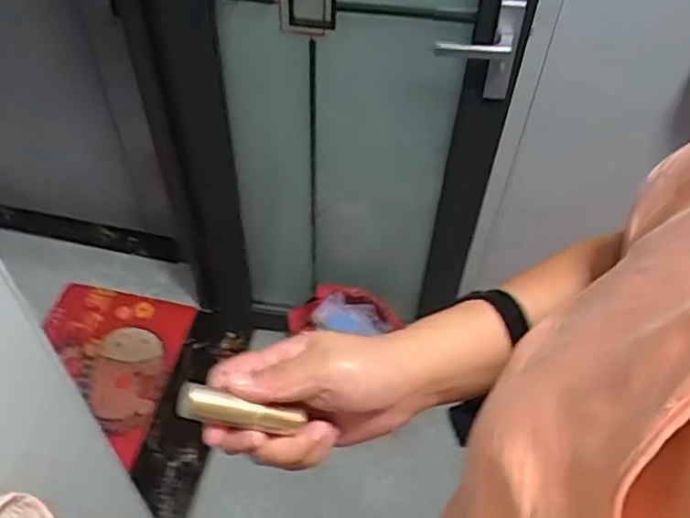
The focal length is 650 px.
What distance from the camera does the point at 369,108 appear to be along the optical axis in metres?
1.419

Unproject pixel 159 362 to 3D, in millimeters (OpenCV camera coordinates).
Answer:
(-503, 282, 1768)

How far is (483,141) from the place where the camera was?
1296 mm

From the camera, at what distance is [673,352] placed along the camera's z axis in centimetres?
26.9

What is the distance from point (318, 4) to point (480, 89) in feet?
1.034

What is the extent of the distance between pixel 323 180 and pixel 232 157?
0.252 meters

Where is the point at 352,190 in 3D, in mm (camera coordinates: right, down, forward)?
(20, -178, 1699)

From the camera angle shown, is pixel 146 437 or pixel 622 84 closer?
pixel 622 84

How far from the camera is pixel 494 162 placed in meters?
1.377

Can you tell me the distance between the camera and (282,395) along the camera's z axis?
1.282 ft

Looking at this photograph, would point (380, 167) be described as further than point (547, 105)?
Yes

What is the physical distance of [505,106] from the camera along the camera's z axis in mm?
1219

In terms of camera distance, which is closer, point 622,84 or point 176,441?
point 622,84

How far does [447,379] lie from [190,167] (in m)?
1.192

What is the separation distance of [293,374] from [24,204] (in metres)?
2.033

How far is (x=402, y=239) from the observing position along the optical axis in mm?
1884

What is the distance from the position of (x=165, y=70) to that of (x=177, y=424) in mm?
864

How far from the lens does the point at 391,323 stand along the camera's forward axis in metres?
1.530

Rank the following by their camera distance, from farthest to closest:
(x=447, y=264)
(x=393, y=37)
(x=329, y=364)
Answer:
(x=447, y=264) → (x=393, y=37) → (x=329, y=364)

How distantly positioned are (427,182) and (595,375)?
4.751 ft

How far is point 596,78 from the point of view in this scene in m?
1.351

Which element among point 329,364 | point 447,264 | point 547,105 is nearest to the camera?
point 329,364

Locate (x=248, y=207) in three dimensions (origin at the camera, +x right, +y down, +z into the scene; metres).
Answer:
(-0.248, -0.133, 1.675)
